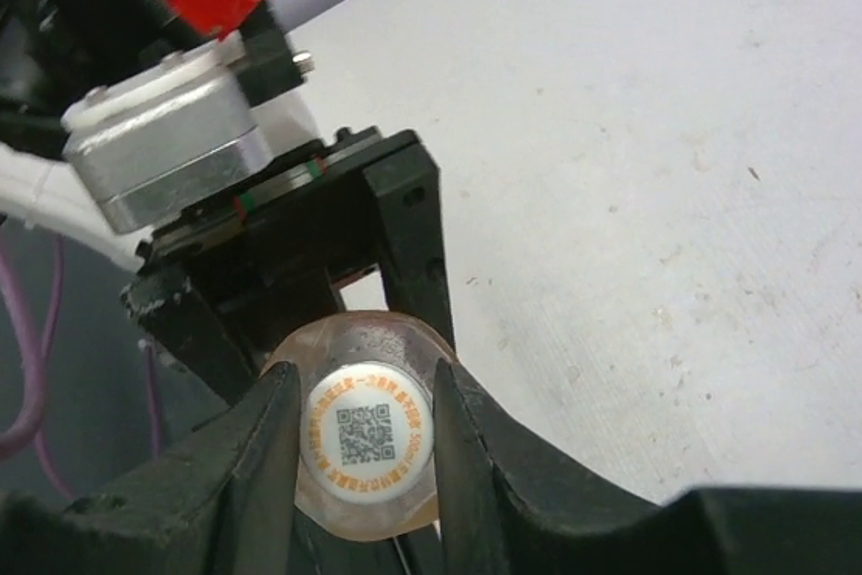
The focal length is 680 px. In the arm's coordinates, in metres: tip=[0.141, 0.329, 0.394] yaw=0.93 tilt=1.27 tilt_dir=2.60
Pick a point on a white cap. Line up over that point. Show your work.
White cap: at (366, 422)
Where the gripper would land: (364, 371)
Gap right in the picture ≈ 0.002 m
Gap up in the picture ≈ -0.013 m
Picture right, in the arm's axes = (cos(yaw), sin(yaw)) = (cos(0.93), sin(0.93)) = (0.598, 0.802)
Picture up, in the arm's axes = (-sin(yaw), cos(yaw)) = (-0.802, 0.598)
Move = gap right × picture right + gap up × picture up = 0.002 × (0.598, 0.802) + (-0.013) × (-0.802, 0.598) = (0.012, -0.006) m
New position = tip + move = (0.141, 0.329) + (0.012, -0.006) = (0.153, 0.323) m
Distance to move = √(0.012² + (-0.006)²) = 0.013 m
Already lined up (within 0.02 m)? 0.013 < 0.02, so yes
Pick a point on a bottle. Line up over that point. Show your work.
Bottle: at (366, 352)
Where the gripper would land: (364, 371)
Gap right in the picture ≈ -0.001 m
Gap up in the picture ≈ 0.005 m
Picture right, in the arm's axes = (cos(yaw), sin(yaw)) = (cos(0.93), sin(0.93)) = (0.598, 0.802)
Picture up, in the arm's axes = (-sin(yaw), cos(yaw)) = (-0.802, 0.598)
Move = gap right × picture right + gap up × picture up = -0.001 × (0.598, 0.802) + 0.005 × (-0.802, 0.598) = (-0.005, 0.002) m
New position = tip + move = (0.141, 0.329) + (-0.005, 0.002) = (0.136, 0.331) m
Distance to move = √((-0.005)² + 0.002²) = 0.005 m
Already lined up (within 0.02 m)? 0.005 < 0.02, so yes
